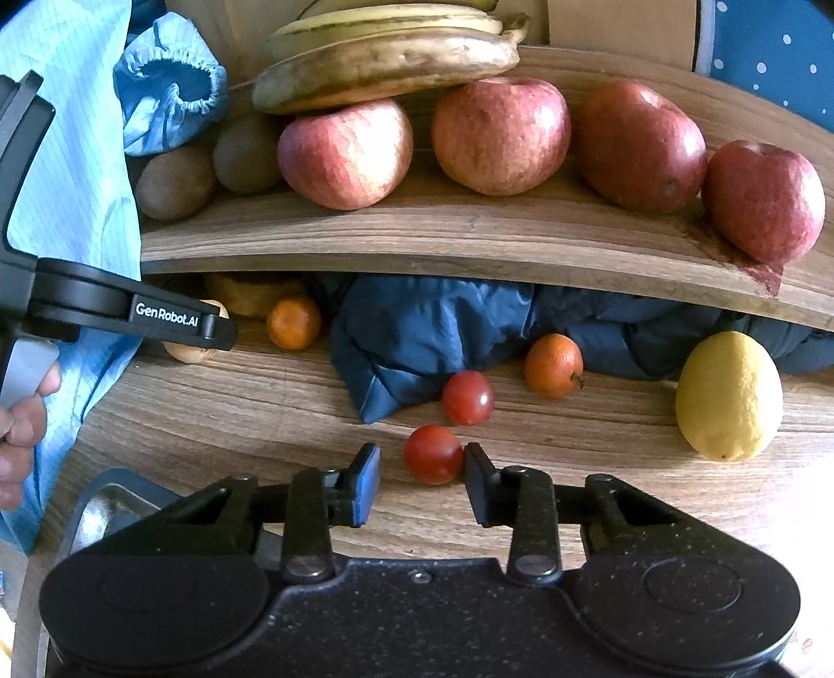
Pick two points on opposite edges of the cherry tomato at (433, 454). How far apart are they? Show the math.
True size ≈ 2.5 cm
Endpoints: (433, 424), (433, 485)
Size in the image = 485 − 424 = 61 px
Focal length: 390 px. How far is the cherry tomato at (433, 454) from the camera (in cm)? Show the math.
Depth = focal length × true size ÷ size in the image = 390 × 2.5 ÷ 61 = 16.0 cm
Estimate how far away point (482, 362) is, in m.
0.189
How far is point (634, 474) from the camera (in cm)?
15.3
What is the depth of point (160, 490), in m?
0.155
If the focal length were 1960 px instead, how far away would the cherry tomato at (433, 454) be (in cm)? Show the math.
Depth = focal length × true size ÷ size in the image = 1960 × 2.5 ÷ 61 = 80.3 cm
